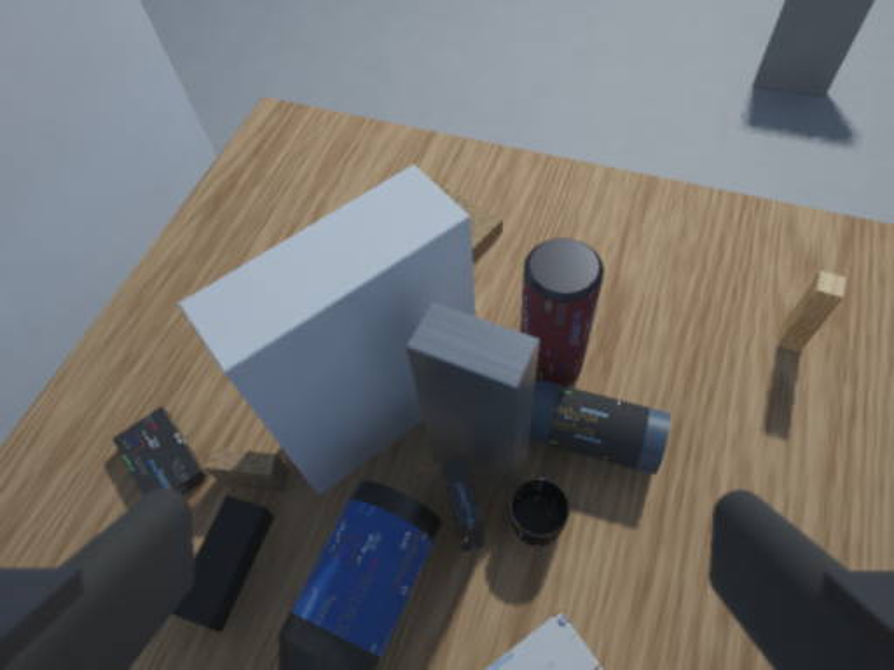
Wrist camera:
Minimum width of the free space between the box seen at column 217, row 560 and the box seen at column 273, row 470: 1.3 cm
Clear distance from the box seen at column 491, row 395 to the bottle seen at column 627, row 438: 0.6 cm
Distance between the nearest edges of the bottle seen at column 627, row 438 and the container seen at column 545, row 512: 3.2 cm
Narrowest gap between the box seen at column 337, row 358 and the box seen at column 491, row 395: 1.8 cm
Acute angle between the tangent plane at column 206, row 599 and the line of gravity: 90°
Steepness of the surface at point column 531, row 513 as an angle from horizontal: 0°
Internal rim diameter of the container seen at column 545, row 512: 3.9 cm
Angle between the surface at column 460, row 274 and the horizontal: 90°
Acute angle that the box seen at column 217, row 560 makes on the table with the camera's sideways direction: 72°
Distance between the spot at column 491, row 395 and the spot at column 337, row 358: 9.4 cm
